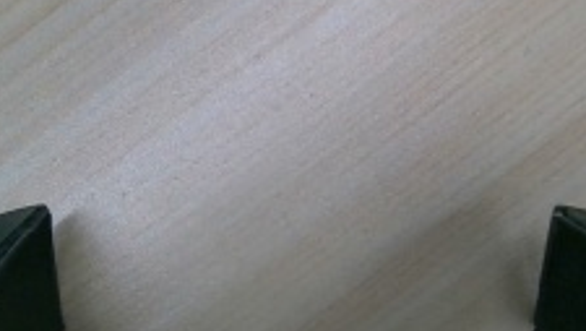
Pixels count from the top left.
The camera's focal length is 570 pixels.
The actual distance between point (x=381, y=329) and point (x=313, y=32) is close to 56 mm.
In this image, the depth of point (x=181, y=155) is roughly 103 mm.
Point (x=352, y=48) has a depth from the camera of 110 mm.
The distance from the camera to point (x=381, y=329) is 101 mm.
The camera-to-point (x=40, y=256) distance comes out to 78 mm.
